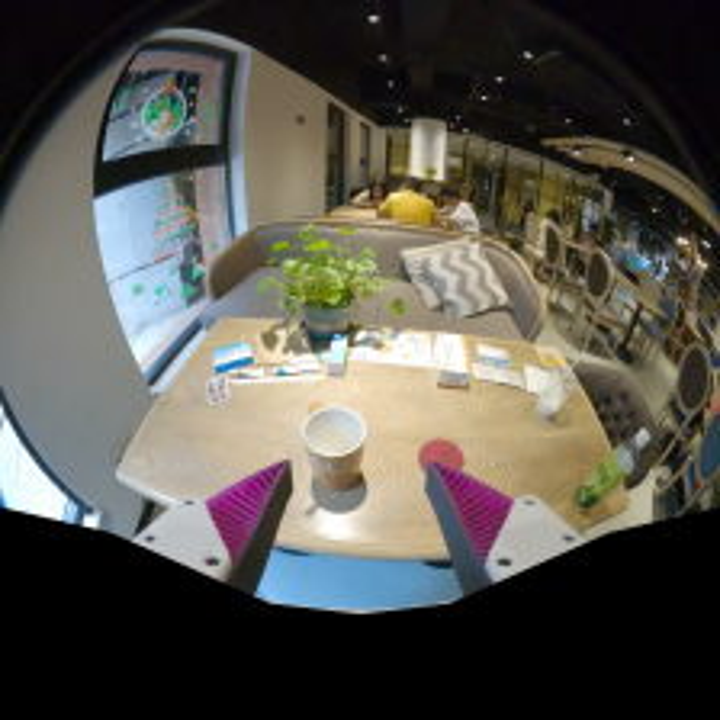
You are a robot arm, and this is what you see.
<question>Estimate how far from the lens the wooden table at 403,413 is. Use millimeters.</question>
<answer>Close to 583 mm.</answer>
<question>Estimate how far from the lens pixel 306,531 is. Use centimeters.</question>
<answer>It's about 37.3 cm away.</answer>
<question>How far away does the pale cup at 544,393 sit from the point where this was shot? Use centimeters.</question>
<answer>That's 56.7 cm.</answer>
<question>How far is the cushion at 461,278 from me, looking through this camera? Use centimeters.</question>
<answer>I'd say 134.3 cm.</answer>
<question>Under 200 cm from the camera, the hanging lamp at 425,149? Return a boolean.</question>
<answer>False</answer>
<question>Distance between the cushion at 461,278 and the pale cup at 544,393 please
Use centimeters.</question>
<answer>Approximately 92.5 cm.</answer>
